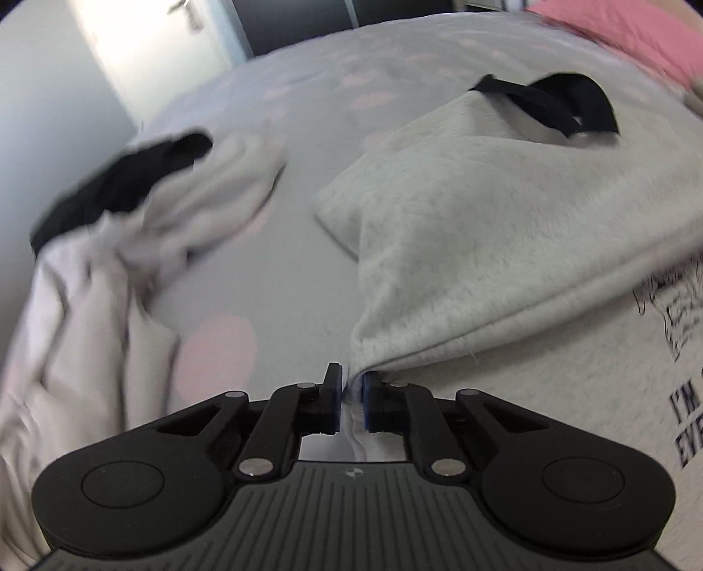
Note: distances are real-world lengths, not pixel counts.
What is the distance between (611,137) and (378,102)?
1.029ft

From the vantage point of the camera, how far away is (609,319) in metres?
0.15

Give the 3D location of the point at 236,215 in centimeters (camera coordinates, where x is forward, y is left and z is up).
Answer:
(28.8, 11.0, 7.6)

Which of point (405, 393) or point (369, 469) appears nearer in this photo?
point (369, 469)

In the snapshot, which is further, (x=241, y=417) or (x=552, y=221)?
(x=552, y=221)

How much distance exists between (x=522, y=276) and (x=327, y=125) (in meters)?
0.35

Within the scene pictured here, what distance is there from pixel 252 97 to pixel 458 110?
543 millimetres

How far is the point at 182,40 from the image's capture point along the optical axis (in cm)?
138.4

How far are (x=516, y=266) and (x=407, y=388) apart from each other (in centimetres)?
9.8

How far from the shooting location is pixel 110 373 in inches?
6.96

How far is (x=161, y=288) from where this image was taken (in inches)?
10.77

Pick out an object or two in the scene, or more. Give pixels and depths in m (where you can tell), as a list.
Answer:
- light grey sweatshirt (505, 229): 0.175 m
- pink cloth (636, 34)
- black garment (558, 101)

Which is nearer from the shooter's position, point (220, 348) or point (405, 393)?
point (405, 393)

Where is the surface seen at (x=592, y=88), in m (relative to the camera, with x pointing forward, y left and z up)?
(0.241, -0.270, 0.234)

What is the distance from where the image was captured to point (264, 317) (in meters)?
0.22

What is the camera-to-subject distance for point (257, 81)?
70.4 centimetres

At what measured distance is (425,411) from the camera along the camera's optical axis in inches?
3.38

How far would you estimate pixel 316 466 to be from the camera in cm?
6.1
